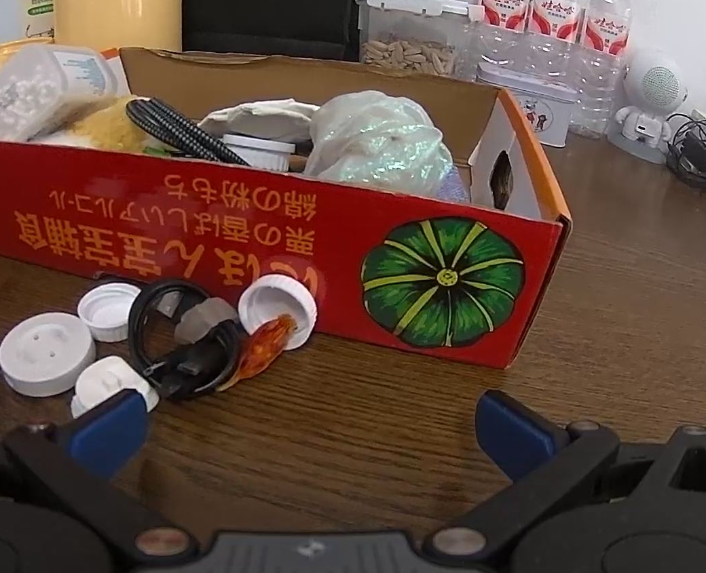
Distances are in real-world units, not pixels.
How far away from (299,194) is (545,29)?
18.65 inches

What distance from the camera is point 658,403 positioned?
0.641ft

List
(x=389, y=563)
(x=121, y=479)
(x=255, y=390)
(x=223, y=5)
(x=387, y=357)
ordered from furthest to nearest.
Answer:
(x=223, y=5), (x=387, y=357), (x=255, y=390), (x=121, y=479), (x=389, y=563)

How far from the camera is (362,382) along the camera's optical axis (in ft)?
0.627

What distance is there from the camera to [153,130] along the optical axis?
8.63 inches

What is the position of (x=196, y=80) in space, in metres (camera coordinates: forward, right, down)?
(0.379, -0.127, -0.171)

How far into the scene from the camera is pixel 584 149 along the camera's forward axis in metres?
0.501

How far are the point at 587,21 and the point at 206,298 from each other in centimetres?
52.9

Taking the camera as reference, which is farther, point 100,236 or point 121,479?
point 100,236

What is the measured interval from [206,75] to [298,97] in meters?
0.081

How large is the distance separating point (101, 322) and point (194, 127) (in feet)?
0.329

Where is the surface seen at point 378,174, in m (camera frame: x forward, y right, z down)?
(0.188, 0.010, -0.042)

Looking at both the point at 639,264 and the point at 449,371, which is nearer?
the point at 449,371

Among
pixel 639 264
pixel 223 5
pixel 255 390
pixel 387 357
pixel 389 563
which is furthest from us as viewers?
pixel 223 5

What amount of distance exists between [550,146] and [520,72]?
0.288 feet

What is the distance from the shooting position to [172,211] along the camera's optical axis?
0.185 meters

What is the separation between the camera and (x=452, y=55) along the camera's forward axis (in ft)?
1.509

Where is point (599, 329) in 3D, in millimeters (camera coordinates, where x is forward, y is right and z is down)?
(236, 126, 22)

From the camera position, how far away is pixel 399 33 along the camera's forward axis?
1.505ft

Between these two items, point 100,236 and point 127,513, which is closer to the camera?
point 127,513

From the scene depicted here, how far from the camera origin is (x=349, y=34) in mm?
490

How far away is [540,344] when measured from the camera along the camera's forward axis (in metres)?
0.222

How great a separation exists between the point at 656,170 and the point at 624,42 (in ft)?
0.498
